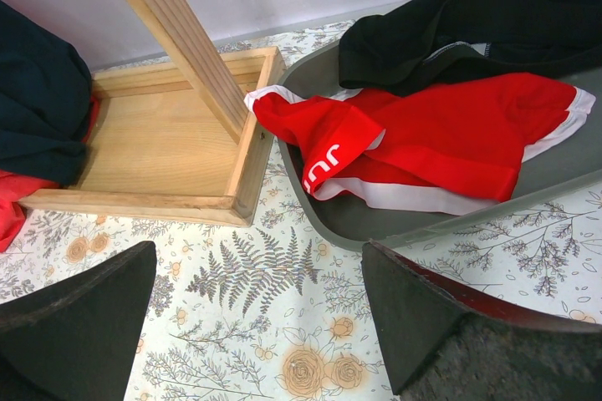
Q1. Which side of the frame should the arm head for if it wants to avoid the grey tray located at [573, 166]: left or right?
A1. left

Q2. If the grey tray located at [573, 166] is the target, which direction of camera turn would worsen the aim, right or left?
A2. left

